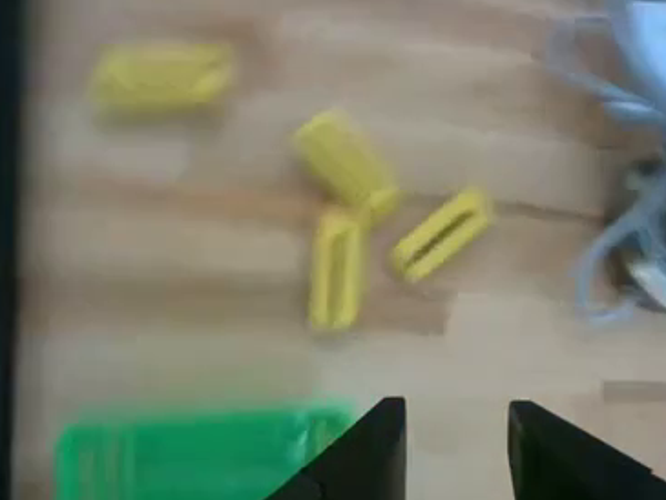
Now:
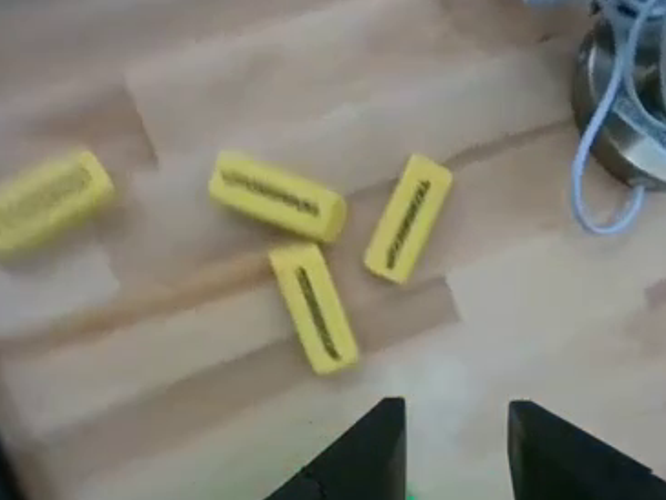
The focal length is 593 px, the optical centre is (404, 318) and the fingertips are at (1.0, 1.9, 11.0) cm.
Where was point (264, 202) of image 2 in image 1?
[329, 168]
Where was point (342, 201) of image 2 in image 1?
[396, 196]
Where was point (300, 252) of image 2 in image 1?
[345, 222]
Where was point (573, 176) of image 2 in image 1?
[585, 263]
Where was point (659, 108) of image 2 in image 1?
out of view
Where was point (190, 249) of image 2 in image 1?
[253, 174]
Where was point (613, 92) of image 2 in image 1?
[641, 211]
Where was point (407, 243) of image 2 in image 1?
[431, 254]
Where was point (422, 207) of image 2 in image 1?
[457, 230]
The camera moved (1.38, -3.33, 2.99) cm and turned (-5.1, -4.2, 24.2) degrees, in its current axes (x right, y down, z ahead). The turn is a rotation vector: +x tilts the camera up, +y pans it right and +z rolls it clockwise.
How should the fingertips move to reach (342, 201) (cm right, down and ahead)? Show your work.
Match in image 1: (396, 196)
Lens distortion: small
Corrected for the turn = (396, 196) rotated by (5.1, 4.2, -24.2) degrees = (377, 147)
Disparity in y = 147 - 201 = -54 px
Pixels from centre = 147 - 318 = -171 px
Depth = (focal length * move down - pixels from centre * move ahead) / disparity = (593 * (-3.33) - (-171) * 2.99) / (-54) = (-1974.69 - (-511.29)) / (-54) = -1463.4 / (-54) = 27.1 cm
Right of the camera = (x - centre x) * depth / focal length = (342 - 404) * 27.1 / 593 = -2.8 cm
Down from the camera = (y - centre y) * depth / focal length = (201 - 318) * 27.1 / 593 = -5.3 cm
Offset = (right, down, depth) - fingertips = (-2.8, -5.3, 27.1) - (1.0, 1.9, 11.0) = (-3.8, -7.2, 16.1) cm
Is that point where the fingertips would close? no
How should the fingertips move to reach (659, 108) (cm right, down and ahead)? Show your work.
Match in image 1: out of view, so can't triangulate
Depth ~ 27.6 cm
Right of the camera ~ 12.0 cm
Down from the camera ~ -9.9 cm
Offset = (right, down, depth) - fingertips = (12.0, -9.9, 27.6) - (1.0, 1.9, 11.0) = (11.0, -11.8, 16.6) cm
Is that point where the fingertips would close? no
